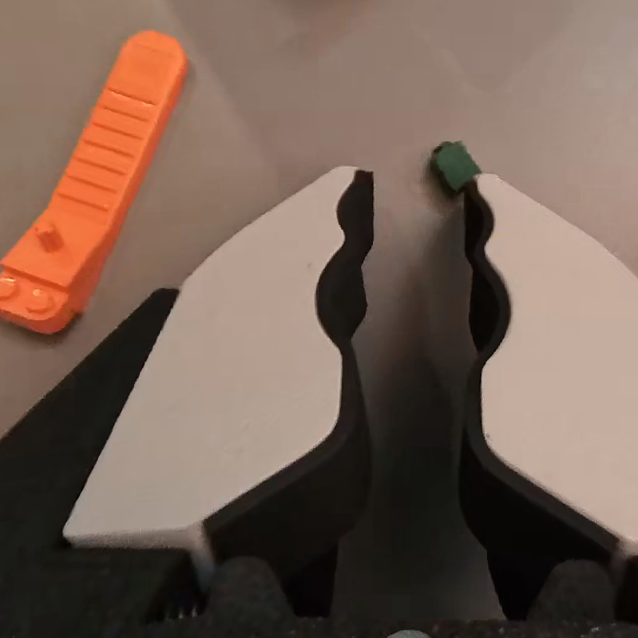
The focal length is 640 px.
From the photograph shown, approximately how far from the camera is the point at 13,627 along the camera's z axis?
65 millimetres

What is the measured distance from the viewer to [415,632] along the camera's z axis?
0.056m

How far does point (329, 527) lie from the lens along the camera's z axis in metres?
0.078

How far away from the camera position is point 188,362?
8.7 centimetres

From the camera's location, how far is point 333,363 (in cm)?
8.4

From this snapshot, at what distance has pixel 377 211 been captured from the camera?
5.88 inches

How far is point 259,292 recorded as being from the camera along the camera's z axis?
3.78 inches

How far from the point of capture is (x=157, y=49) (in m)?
0.154
